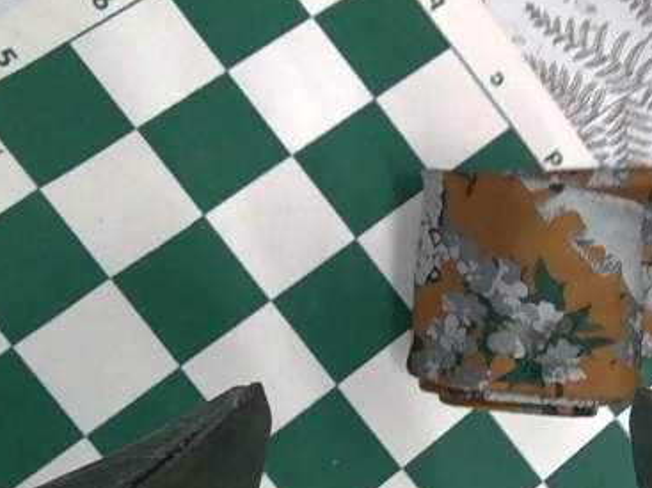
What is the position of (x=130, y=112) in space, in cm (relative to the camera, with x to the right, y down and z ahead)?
(-6.5, -4.4, 27.8)

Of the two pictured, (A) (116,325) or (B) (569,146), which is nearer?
(A) (116,325)

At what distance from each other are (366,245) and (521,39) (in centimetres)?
10.2

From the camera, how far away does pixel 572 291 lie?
0.219m

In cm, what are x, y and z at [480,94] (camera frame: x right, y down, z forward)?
(5.9, -5.6, 28.8)

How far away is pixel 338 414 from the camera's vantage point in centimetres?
26.5

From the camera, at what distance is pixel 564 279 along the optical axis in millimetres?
219

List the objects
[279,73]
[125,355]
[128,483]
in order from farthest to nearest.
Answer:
[279,73] → [125,355] → [128,483]

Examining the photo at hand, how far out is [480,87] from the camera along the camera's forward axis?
0.949 feet

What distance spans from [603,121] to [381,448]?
15.2 centimetres

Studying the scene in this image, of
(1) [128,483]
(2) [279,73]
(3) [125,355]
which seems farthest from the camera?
(2) [279,73]

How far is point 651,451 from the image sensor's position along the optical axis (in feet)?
0.407

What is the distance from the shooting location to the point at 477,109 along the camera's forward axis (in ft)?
0.941

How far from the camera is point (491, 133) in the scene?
28.6 cm

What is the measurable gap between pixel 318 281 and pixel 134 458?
16.6cm

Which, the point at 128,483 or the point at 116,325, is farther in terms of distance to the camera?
the point at 116,325

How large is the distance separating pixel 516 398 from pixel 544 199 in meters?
0.062

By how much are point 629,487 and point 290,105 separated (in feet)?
0.615

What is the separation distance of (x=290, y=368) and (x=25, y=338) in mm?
85

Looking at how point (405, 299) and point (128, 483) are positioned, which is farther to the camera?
point (405, 299)

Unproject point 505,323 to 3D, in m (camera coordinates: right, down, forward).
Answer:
(0.053, 0.024, 0.221)

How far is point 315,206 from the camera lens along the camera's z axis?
0.277 meters

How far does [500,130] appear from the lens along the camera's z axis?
0.939 feet
